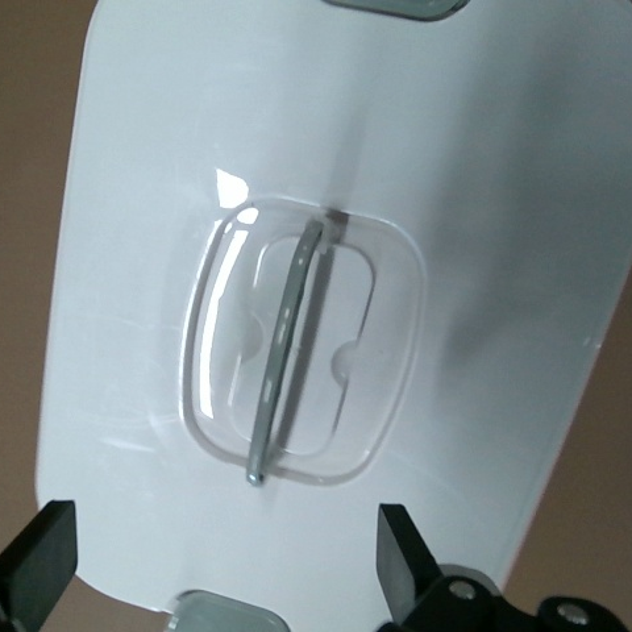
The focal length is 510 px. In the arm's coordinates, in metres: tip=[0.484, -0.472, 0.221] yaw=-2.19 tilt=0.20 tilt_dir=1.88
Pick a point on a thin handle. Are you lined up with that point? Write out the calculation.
Thin handle: at (283, 354)
Where the gripper would land: (256, 423)
Error right in the picture ≈ 0.013 m
Error up in the picture ≈ 0.032 m
Picture right, in the arm's axes = (cos(yaw), sin(yaw)) = (cos(-2.19), sin(-2.19)) = (-0.580, -0.814)
Picture up, in the arm's axes = (-sin(yaw), cos(yaw)) = (0.814, -0.580)
Move = error right · picture right + error up · picture up = 0.013 · (-0.580, -0.814) + 0.032 · (0.814, -0.580) = (0.019, -0.029) m
Target = tip + move = (0.484, -0.472) + (0.019, -0.029) = (0.503, -0.501) m
Length of the move = √(0.019² + (-0.029)²) = 0.035 m
Lined up (within 0.02 m)? 0.035 ≥ 0.02, so no
